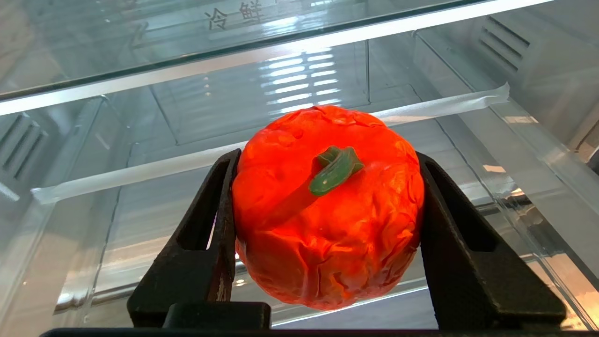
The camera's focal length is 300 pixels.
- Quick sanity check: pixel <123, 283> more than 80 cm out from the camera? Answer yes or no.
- no
